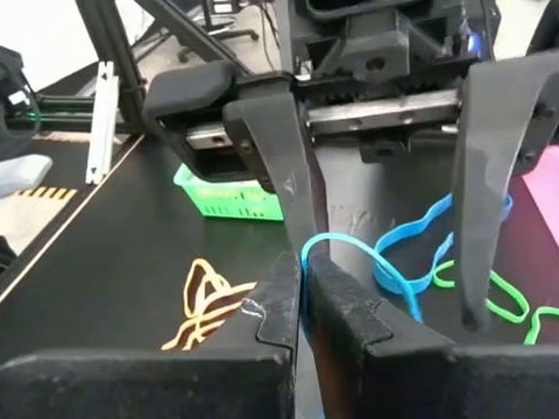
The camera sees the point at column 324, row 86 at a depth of 0.146 m.
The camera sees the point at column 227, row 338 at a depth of 0.060 m.
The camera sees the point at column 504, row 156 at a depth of 0.113 m.
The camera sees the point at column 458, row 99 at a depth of 0.139 m.
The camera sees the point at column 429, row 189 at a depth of 0.388 m.
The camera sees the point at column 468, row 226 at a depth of 0.110 m.
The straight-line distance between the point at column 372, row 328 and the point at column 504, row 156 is 0.079 m.
